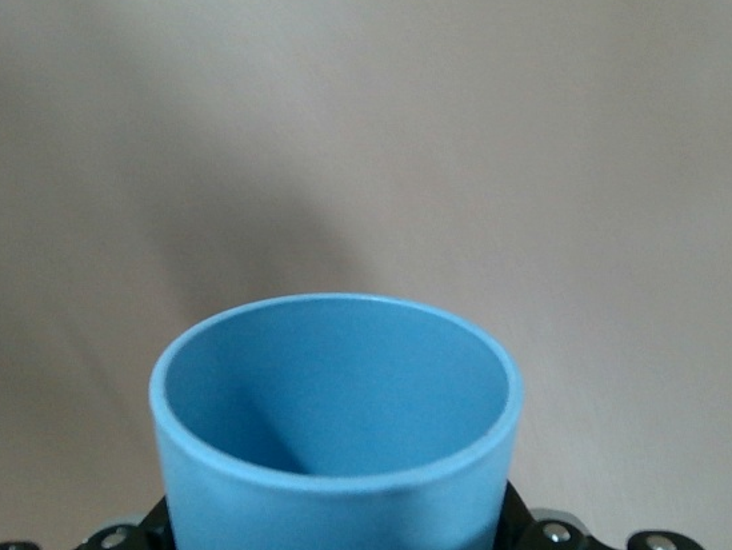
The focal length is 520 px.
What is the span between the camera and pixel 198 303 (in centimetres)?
34.0

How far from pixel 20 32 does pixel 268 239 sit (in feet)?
0.719

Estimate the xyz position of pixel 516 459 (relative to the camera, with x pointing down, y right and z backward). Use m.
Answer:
(0.117, 0.095, -0.321)

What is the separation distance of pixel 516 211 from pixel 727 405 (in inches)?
7.01

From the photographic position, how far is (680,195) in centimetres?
31.8

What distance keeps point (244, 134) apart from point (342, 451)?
0.250m

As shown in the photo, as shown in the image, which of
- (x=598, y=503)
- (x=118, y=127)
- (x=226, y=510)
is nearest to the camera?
(x=226, y=510)

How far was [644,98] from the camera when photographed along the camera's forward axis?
32.2 cm

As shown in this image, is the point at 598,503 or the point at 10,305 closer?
the point at 598,503

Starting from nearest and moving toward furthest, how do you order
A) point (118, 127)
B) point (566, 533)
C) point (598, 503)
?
point (566, 533)
point (598, 503)
point (118, 127)

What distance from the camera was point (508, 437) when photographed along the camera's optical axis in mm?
97

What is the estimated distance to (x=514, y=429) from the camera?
0.099 metres

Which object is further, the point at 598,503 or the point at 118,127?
the point at 118,127

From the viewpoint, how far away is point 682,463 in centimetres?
31.2

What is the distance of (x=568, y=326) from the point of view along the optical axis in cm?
32.1

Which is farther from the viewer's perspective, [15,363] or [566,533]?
[15,363]

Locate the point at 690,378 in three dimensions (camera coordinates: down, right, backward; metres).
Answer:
(0.065, 0.203, -0.314)

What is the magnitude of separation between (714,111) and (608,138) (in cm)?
6.8

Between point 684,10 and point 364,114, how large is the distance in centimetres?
21.3

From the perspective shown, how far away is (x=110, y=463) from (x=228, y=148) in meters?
0.222

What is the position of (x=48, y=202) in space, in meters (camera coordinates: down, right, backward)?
(-0.049, -0.212, -0.350)

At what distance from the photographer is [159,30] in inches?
13.61

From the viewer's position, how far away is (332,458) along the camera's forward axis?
15.1cm
